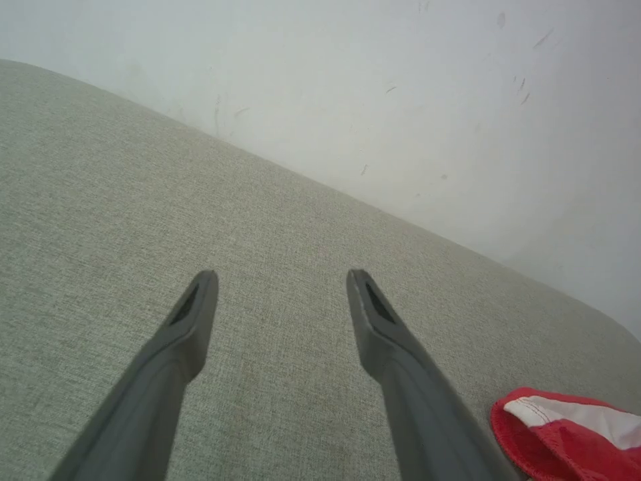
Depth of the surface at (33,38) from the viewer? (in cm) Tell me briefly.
The surface at (33,38) is at a depth of 46.3 cm.
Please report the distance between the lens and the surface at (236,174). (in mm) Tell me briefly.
Relative to the camera, the surface at (236,174) sits at a depth of 344 mm.
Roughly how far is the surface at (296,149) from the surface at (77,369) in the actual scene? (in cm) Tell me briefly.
A string stretched from the surface at (296,149) to the surface at (77,369) would measure 46.2 cm.
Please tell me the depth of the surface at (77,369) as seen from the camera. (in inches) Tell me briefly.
The camera sees the surface at (77,369) at a depth of 6.2 in.
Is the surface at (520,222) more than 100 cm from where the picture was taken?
No
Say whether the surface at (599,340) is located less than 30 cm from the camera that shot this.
No
